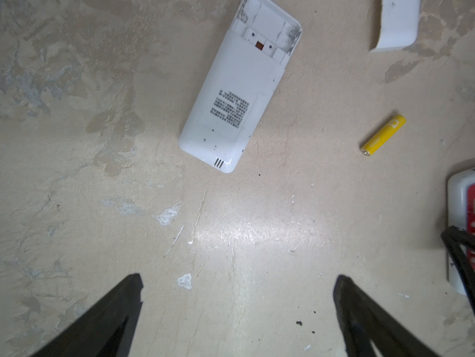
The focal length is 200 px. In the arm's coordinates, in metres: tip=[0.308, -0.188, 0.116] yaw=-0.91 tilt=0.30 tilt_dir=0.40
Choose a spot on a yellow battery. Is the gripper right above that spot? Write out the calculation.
Yellow battery: at (394, 124)
Where the gripper would land: (225, 208)
Gap right in the image: about 0.155 m
Gap up in the image: about 0.076 m
Image right, in the arm's axes = (cos(yaw), sin(yaw)) = (cos(-0.91), sin(-0.91)) = (0.614, -0.790)
Image up, in the arm's axes = (-sin(yaw), cos(yaw)) = (0.790, 0.614)
Move = gap right * image right + gap up * image up = 0.155 * (0.614, -0.790) + 0.076 * (0.790, 0.614) = (0.155, -0.076) m
New position = tip + move = (0.308, -0.188) + (0.155, -0.076) = (0.463, -0.264) m
Length of the move = sqrt(0.155^2 + (-0.076)^2) = 0.173 m
Lined up (within 0.02 m)? 0.173 >= 0.02, so no
